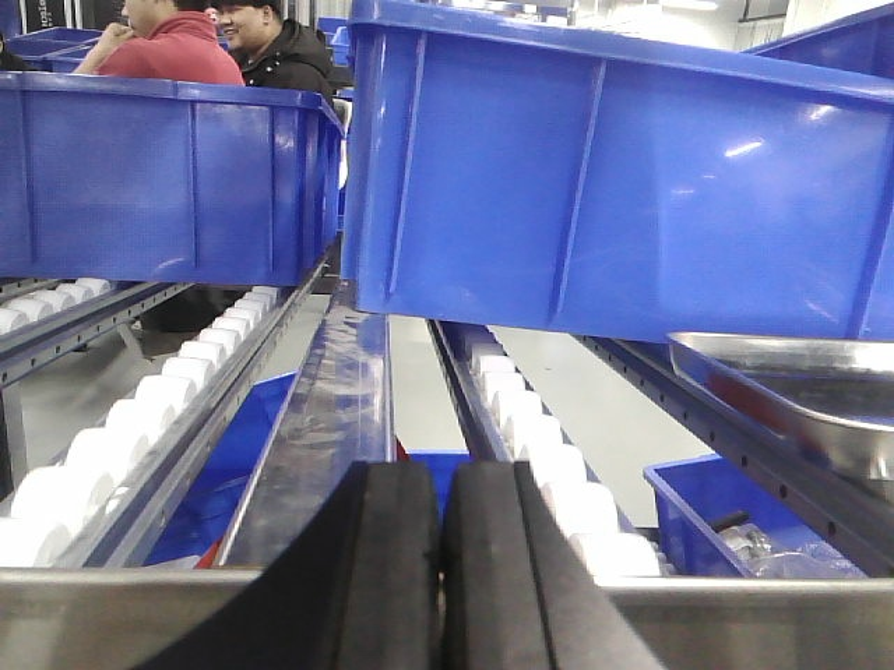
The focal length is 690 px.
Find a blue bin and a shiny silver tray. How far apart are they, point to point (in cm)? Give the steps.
Blue bin: pixel (594, 182), depth ≈ 40.9 cm
Shiny silver tray: pixel (820, 391), depth ≈ 38.8 cm
Gap across the image ≈ 17.1 cm
Depth gap = 40.9 - 38.8 = 2.1 cm
Total distance = √(gap across the image² + depth gap²) = √(17.1² + 2.1²) = 17.2 cm
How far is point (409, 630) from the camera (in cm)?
6.7
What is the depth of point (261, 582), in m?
0.074
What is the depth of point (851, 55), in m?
0.568
